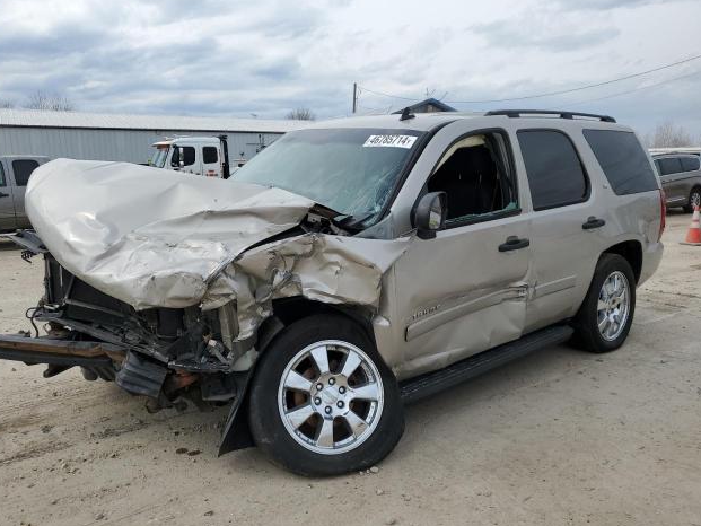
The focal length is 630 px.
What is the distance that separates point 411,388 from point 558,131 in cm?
244

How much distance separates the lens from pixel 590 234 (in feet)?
16.0

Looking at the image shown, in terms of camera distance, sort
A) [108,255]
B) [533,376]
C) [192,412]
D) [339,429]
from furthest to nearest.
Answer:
[533,376] > [192,412] > [339,429] > [108,255]

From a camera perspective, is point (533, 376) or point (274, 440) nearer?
point (274, 440)

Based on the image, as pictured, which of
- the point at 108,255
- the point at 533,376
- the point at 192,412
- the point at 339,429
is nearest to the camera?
the point at 108,255

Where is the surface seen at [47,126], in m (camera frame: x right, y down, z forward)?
(-14.30, -6.43, 29.53)

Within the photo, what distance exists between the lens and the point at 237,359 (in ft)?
10.1

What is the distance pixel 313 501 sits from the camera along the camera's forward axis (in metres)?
3.11

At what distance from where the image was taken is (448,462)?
3.52m

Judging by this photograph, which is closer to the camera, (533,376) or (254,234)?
(254,234)

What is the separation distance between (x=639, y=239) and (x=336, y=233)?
10.8 feet

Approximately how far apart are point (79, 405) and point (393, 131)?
9.14 feet

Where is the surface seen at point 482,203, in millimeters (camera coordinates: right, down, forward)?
(890, -400, 4231)

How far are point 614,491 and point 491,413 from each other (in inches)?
41.7

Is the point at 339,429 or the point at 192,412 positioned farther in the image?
the point at 192,412

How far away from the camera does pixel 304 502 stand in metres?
3.09

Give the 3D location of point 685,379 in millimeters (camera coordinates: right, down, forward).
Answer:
(2571, 896, 4828)

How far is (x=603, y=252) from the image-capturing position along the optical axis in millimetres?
5169

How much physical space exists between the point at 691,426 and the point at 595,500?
130cm

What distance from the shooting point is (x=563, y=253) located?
15.1 ft

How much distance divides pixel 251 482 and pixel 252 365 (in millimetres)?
653

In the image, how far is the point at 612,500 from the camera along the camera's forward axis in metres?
3.14

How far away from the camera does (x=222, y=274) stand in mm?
2864
